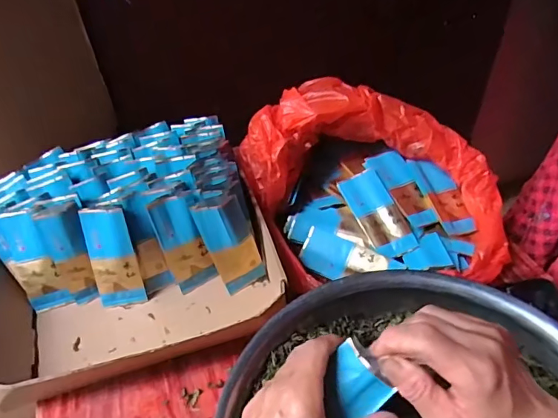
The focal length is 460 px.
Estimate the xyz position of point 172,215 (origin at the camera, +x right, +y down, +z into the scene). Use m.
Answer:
(-0.124, 0.007, 0.535)

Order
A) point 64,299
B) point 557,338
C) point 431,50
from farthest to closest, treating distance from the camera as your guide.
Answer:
point 431,50 → point 64,299 → point 557,338

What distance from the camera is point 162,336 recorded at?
53.6cm

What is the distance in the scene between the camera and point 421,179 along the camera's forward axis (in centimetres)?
62.9

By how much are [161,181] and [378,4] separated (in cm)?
79.4

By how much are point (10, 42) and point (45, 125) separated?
134 millimetres

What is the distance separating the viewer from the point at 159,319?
1.817ft

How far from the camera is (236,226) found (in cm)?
52.6

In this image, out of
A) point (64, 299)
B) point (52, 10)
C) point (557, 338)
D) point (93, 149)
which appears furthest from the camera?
point (52, 10)

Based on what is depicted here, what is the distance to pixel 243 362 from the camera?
401 mm

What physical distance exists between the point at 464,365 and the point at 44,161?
1.875 feet

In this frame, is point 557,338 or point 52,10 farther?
point 52,10

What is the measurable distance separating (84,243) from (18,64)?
0.351 metres

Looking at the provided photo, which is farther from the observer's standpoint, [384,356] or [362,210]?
[362,210]

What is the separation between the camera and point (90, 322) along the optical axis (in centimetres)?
55.2

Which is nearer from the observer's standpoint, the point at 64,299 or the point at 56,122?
the point at 64,299

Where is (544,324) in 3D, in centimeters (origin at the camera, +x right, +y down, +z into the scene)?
(23.9, 10.5, 41.4)

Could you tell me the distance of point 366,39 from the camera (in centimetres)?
115.2

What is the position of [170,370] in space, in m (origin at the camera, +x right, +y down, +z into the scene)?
(-0.120, 0.179, 0.507)

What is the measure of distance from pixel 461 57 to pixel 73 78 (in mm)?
825

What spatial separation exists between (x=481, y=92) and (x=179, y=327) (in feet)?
2.905

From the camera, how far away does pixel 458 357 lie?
28.2 centimetres

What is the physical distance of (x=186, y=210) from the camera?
0.536m
